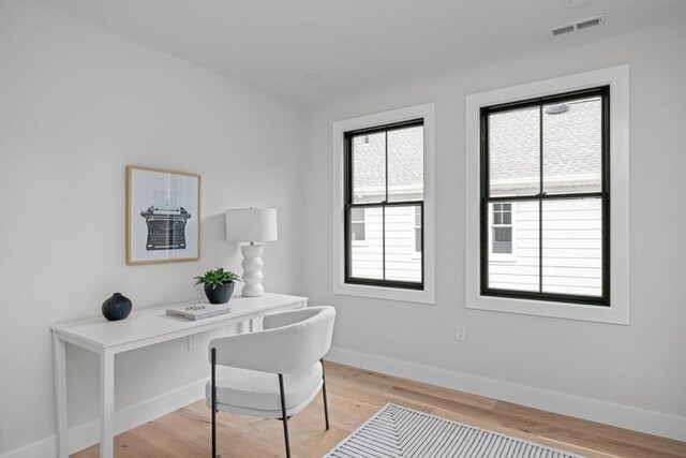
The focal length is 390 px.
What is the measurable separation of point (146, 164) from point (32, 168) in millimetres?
652

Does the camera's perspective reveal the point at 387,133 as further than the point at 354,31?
Yes

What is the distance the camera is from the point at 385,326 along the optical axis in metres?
3.52

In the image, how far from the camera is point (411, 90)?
3.38 m

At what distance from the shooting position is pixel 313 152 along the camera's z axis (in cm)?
399

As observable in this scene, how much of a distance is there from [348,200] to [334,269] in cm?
69

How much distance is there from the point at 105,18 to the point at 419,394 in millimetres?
3303

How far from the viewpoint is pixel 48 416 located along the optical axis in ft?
7.14

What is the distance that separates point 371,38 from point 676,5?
172 centimetres

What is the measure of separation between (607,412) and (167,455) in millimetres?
2745

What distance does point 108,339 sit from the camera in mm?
1927

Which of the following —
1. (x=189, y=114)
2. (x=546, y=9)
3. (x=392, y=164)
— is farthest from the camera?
(x=392, y=164)

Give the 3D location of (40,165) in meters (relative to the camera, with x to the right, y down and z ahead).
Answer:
(-1.66, -0.35, 2.16)

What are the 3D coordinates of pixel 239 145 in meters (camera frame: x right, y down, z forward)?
(-0.88, -0.71, 3.35)

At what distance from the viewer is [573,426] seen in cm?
255

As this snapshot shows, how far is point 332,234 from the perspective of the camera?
3.85m

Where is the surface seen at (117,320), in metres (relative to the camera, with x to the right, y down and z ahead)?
(-1.31, 0.53, 2.29)

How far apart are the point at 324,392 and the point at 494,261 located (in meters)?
1.62

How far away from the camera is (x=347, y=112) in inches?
147

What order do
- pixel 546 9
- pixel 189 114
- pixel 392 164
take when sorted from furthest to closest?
pixel 392 164 > pixel 189 114 > pixel 546 9

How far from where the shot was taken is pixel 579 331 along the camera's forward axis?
2.68 metres

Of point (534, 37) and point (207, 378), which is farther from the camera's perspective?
point (207, 378)
